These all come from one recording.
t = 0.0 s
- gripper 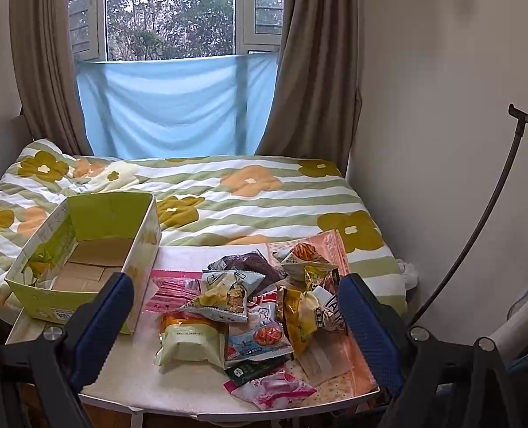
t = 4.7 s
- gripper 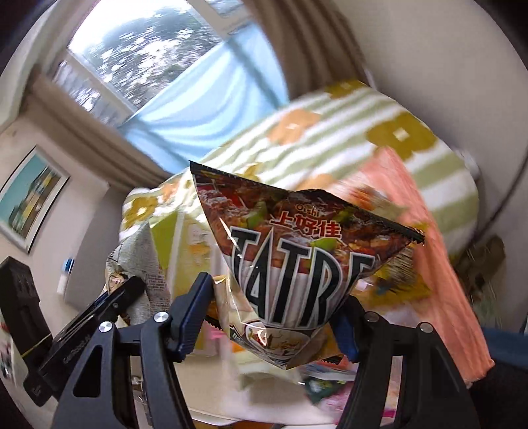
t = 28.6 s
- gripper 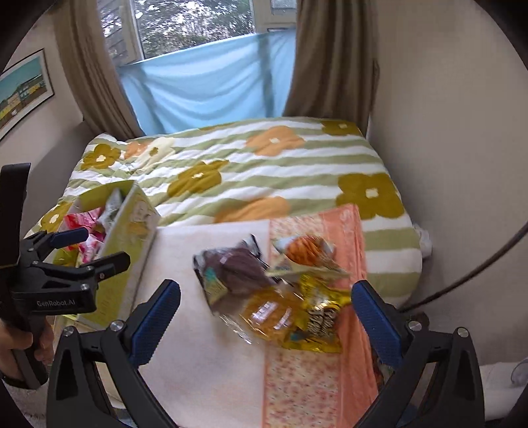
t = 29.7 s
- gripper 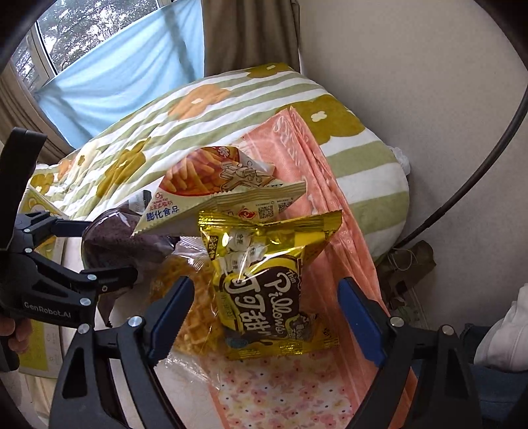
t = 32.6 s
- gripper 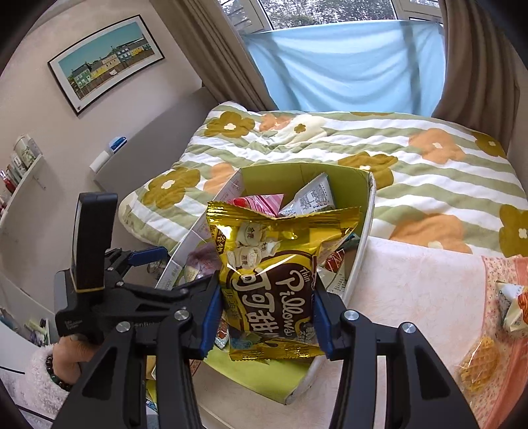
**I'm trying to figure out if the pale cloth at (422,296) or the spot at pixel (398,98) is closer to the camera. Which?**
the pale cloth at (422,296)

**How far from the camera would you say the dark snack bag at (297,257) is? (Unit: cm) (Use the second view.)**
8.1 centimeters

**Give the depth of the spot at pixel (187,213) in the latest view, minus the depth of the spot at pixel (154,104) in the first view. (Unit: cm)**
-69.7 centimeters

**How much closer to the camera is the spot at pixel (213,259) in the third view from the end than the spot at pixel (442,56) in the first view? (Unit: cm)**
38.2 centimeters

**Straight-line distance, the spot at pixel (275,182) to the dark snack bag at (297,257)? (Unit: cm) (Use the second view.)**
68.8 centimeters

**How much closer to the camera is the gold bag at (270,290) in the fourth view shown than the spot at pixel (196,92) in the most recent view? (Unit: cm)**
104.2 centimeters

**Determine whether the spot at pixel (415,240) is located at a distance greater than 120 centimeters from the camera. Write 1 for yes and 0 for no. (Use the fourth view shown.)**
0

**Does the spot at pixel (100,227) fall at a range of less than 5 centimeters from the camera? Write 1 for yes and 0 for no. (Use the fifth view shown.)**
0

